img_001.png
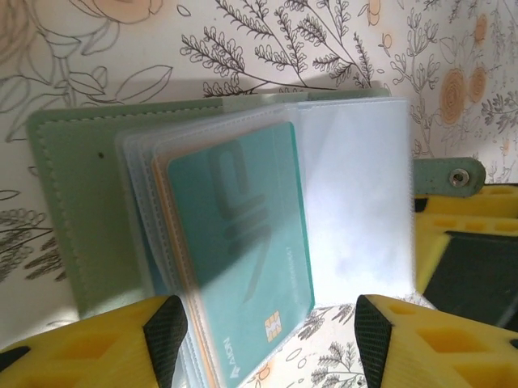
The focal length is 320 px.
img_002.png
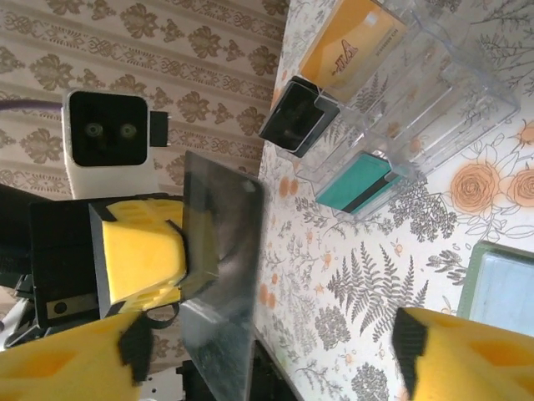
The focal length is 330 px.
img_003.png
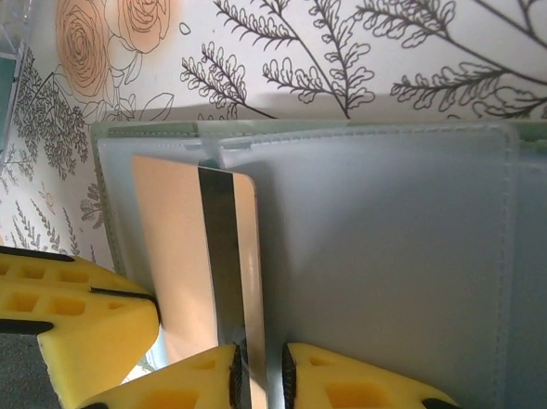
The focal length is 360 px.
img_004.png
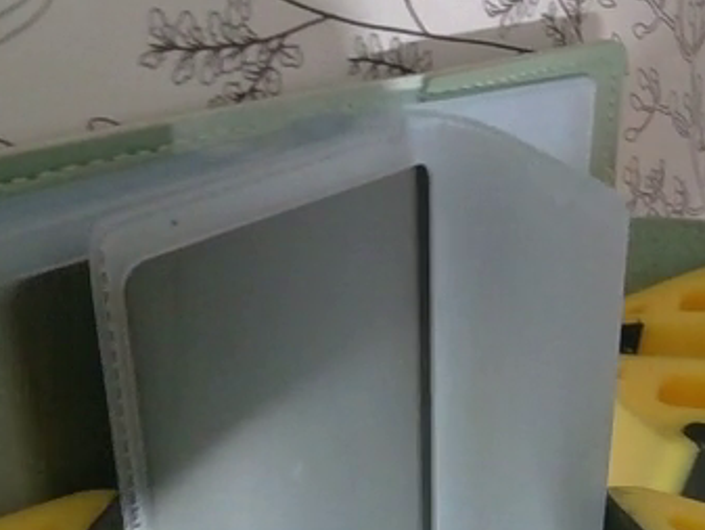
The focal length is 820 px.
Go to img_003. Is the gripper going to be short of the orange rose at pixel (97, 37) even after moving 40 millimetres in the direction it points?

yes

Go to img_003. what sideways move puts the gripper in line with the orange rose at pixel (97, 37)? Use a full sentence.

The off-center distance of the orange rose at pixel (97, 37) from the gripper centerline is 56 millimetres to the left.

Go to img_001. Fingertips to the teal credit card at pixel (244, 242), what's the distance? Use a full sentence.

The teal credit card at pixel (244, 242) is located 24 millimetres from the end effector's fingertips.

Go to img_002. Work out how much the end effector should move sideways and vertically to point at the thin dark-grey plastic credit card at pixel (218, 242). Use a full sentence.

To aim the arm at the thin dark-grey plastic credit card at pixel (218, 242), jog it 17 millimetres to the left and 15 millimetres up.

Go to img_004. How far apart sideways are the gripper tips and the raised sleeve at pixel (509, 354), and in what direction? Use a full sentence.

Laterally, the raised sleeve at pixel (509, 354) lies away from the gripper tips by 21 millimetres to the right.

